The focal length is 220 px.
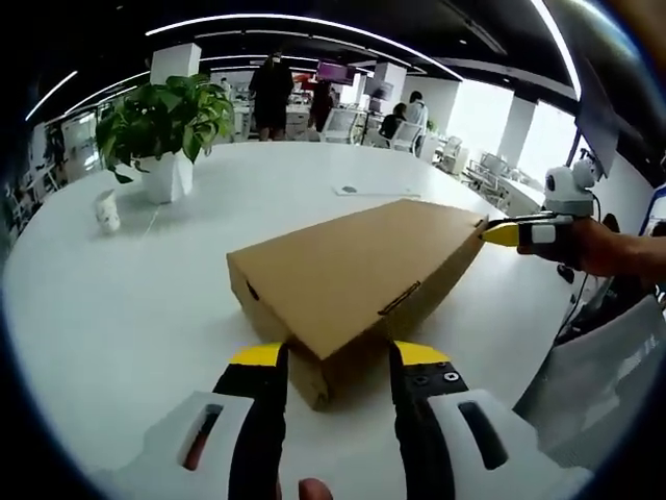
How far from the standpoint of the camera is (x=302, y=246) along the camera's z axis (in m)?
0.177

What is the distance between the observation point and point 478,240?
0.730 feet

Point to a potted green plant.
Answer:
(161, 125)

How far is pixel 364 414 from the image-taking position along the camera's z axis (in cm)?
17.5

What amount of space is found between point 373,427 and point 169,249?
0.393 meters

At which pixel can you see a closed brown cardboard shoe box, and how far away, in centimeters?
(354,271), 14.1 centimeters

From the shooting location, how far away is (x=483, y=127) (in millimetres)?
3975

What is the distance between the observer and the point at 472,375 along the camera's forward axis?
0.214 metres

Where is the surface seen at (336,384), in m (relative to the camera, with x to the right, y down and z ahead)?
(-0.002, 0.072, 0.101)

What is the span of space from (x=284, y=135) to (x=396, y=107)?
6.067 feet

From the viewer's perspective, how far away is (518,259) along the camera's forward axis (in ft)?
1.550

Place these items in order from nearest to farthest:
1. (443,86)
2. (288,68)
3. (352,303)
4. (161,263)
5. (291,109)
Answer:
(352,303) < (161,263) < (288,68) < (291,109) < (443,86)

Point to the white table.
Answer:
(125, 313)

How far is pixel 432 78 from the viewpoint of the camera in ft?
15.434

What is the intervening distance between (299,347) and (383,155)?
3.485 feet

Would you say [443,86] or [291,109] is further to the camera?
[443,86]

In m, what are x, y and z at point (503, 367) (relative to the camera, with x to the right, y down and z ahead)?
(0.238, 0.174, 0.222)

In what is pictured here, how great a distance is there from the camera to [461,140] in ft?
13.660

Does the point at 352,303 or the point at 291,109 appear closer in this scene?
the point at 352,303

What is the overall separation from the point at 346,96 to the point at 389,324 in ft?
19.237
